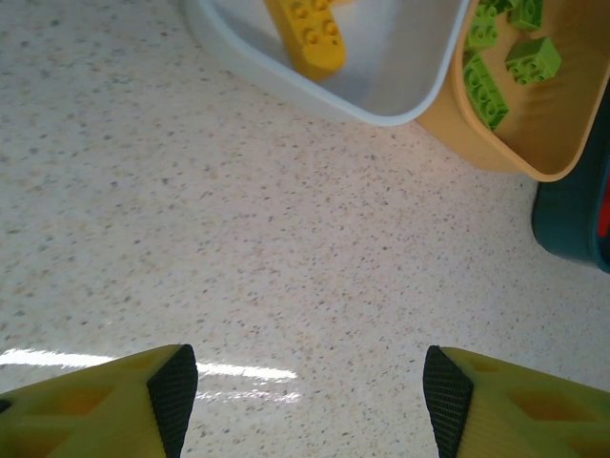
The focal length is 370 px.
What's the range from the camera to the spot at column 268, row 136 (centimeters)?
Answer: roughly 25.1 cm
the depth at the spot at column 504, row 41 (centimeters)?
Answer: roughly 33.9 cm
For this image, determine the depth of the white tray @ column 381, row 86. (Unit: centimeters)
Answer: roughly 27.9 cm
How far does the spot at column 442, row 430 lie from the point of view of this shot (centimeters)?
Answer: roughly 8.2 cm
What's the distance to the spot at column 559, row 183 from the camera position (centimeters)?
Answer: roughly 36.3 cm
